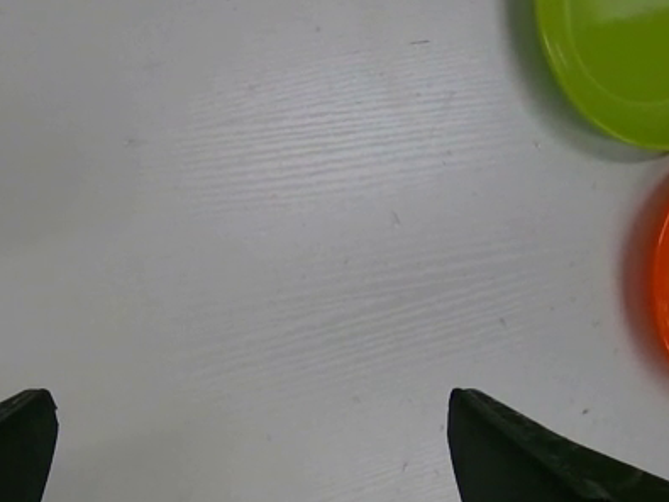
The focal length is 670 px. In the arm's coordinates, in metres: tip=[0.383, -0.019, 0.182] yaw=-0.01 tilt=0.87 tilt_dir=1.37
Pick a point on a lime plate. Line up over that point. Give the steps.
Lime plate: pixel (657, 17)
Spot straight below the gripper: (184, 353)
Error right in the picture ≈ 0.250 m
Error up in the picture ≈ 0.174 m
Picture right, in the arm's axes = (cos(yaw), sin(yaw)) = (cos(-0.01), sin(-0.01)) = (1.000, -0.010)
Picture up, in the arm's axes = (-sin(yaw), cos(yaw)) = (0.010, 1.000)
Move = error right × picture right + error up × picture up = 0.250 × (1.000, -0.010) + 0.174 × (0.010, 1.000) = (0.252, 0.171) m
Target = tip + move = (0.383, -0.019) + (0.252, 0.171) = (0.635, 0.152) m
Distance to move = √(0.252² + 0.171²) = 0.305 m
Lined up already (within 0.02 m)? 0.305 ≥ 0.02, so no
